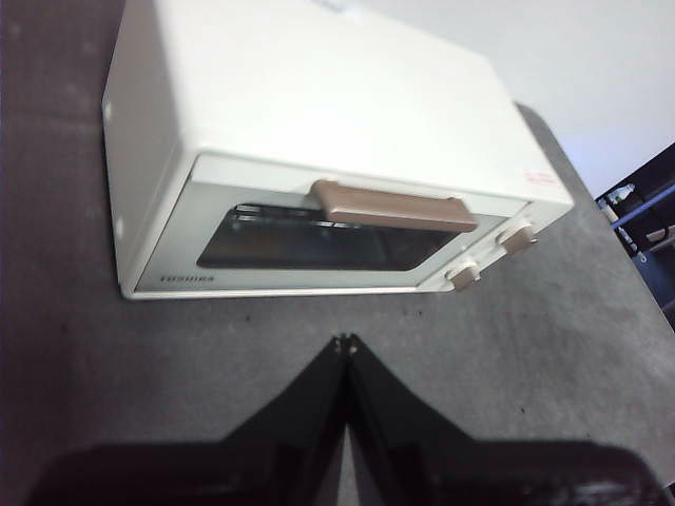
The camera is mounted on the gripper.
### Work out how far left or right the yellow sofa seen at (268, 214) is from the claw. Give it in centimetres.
No yellow sofa in this image

### hmm, the bar handle seen at (392, 207)... left of my hand or right?
Right

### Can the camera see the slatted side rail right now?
No

